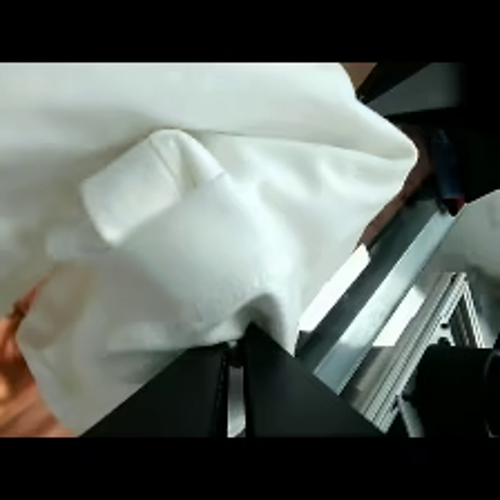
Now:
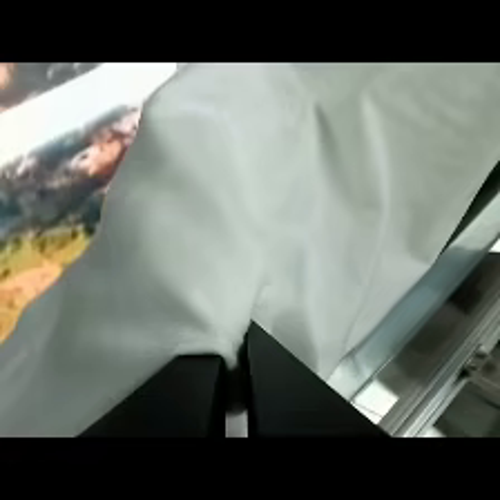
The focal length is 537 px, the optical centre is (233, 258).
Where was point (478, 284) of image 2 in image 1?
[355, 384]
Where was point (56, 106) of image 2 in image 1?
out of view
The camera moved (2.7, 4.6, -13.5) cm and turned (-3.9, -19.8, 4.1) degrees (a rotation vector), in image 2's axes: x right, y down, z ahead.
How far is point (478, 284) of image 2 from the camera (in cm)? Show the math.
In image 1: (355, 384)
Lens distortion: small
Without the rotation = (355, 384) rotated by (3.9, 19.8, -4.1) degrees = (582, 345)
Shift in x = 582 - 478 = 104 px
Pixels from centre = 582 - 233 = 349 px
Depth = (focal length × move right - pixels from centre × move ahead) / shift = (537 × 2.7 - 349 × (-13.5)) / 104 = (1449.9 - (-4711.5)) / 104 = 6161.4 / 104 = 59.2 cm
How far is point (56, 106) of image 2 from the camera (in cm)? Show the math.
In image 1: out of view, so can't triangulate
Depth by eye ≈ 38.6 cm
